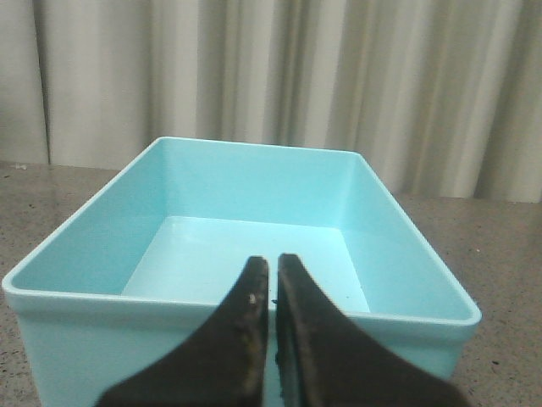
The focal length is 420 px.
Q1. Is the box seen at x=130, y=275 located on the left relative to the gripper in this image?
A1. yes

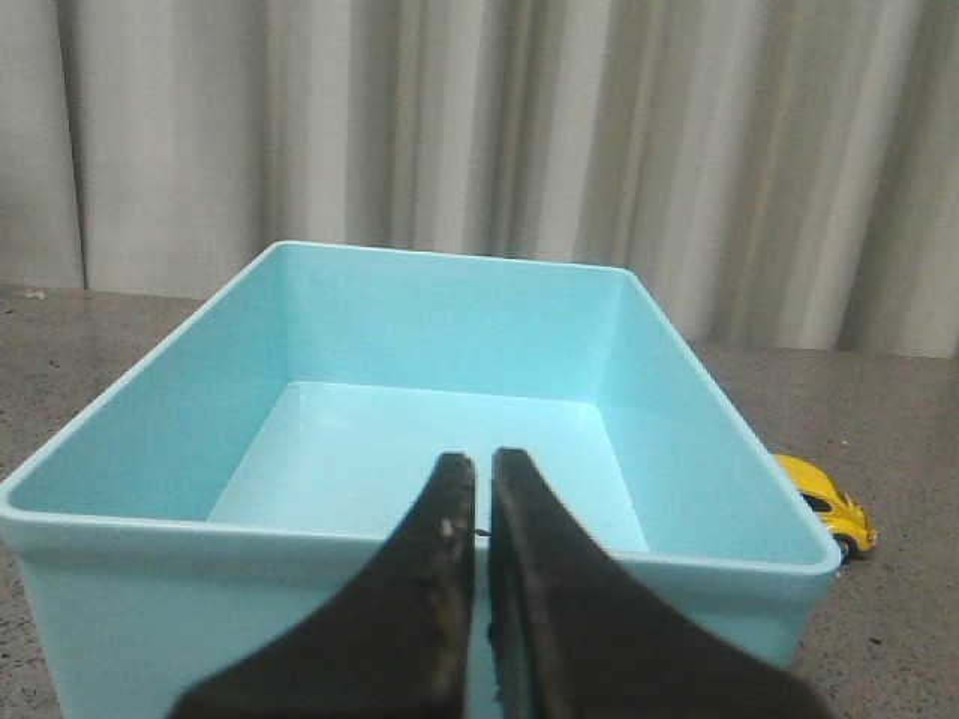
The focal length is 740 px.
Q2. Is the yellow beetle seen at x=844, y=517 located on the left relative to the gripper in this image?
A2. no

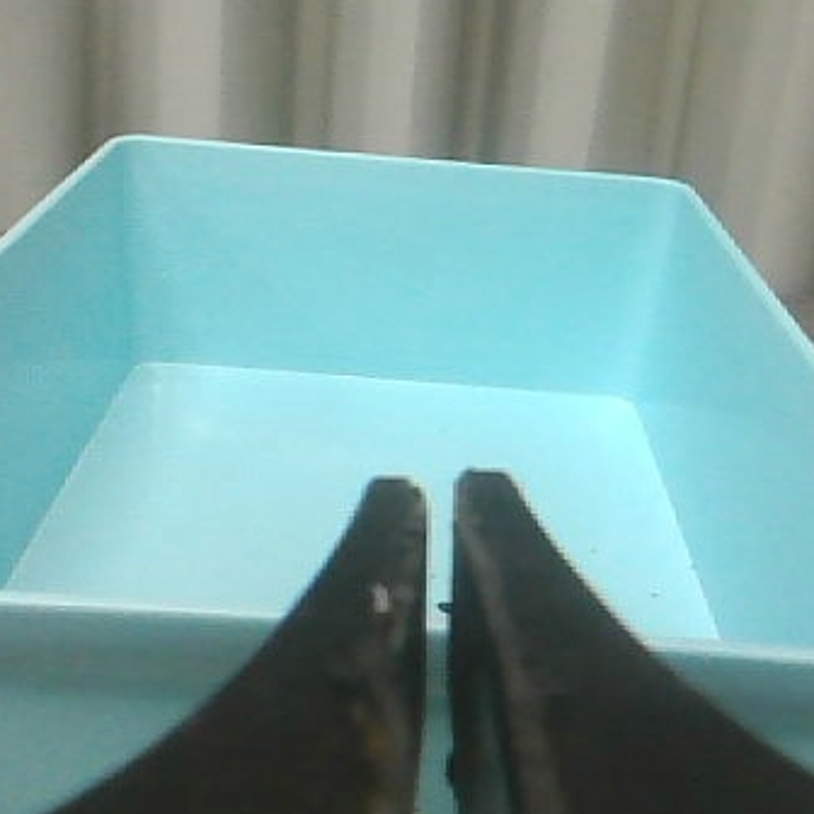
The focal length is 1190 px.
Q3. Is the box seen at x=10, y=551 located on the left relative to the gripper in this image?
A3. yes

